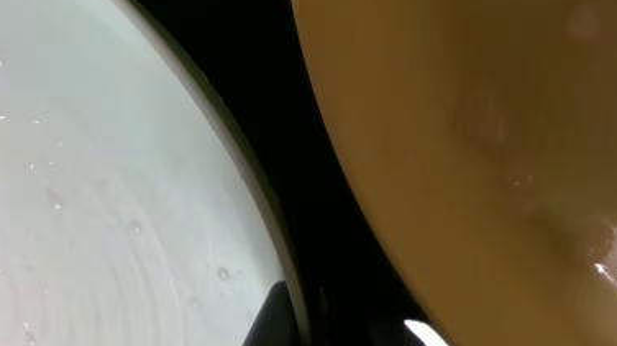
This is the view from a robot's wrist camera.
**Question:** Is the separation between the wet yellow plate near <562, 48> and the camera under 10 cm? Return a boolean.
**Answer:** True

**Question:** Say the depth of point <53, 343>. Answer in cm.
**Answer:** Around 13.3 cm

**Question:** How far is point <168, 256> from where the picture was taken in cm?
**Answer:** Around 11.4 cm

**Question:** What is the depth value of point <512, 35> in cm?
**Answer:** Around 8.0 cm

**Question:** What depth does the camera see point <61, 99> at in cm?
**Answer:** Around 10.8 cm

